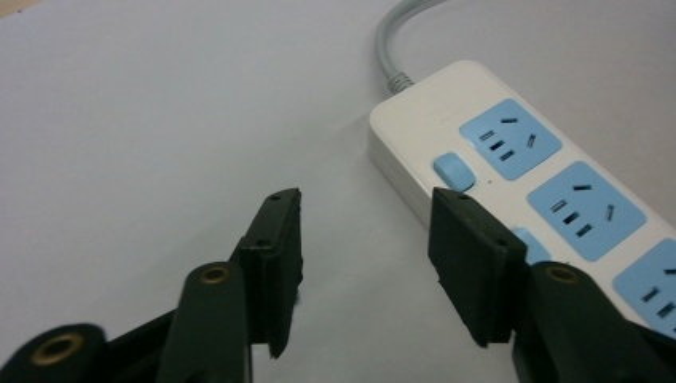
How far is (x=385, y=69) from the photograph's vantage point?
0.643 ft

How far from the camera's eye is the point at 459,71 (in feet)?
0.58

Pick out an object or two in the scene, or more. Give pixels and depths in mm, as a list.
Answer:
- strip [558,192]: 144 mm

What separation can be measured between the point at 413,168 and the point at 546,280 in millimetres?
91

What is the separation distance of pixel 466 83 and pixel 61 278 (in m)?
0.22

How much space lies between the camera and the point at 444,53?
223 millimetres

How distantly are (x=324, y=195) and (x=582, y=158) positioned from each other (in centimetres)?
12.0

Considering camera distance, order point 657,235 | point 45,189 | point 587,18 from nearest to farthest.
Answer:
point 657,235 → point 45,189 → point 587,18

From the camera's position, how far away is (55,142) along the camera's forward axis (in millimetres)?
206

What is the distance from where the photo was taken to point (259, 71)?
0.22 m

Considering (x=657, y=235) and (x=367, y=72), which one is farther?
(x=367, y=72)

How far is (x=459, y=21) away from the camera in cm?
23.7

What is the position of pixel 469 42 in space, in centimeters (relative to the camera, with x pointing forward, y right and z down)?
(22.7, 8.7, -9.9)

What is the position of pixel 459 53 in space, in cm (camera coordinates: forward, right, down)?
(22.3, 7.9, -8.9)

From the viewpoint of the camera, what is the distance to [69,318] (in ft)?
0.53

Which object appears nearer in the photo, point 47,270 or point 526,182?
point 526,182

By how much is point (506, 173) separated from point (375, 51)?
0.12 m

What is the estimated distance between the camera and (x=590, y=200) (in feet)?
0.47
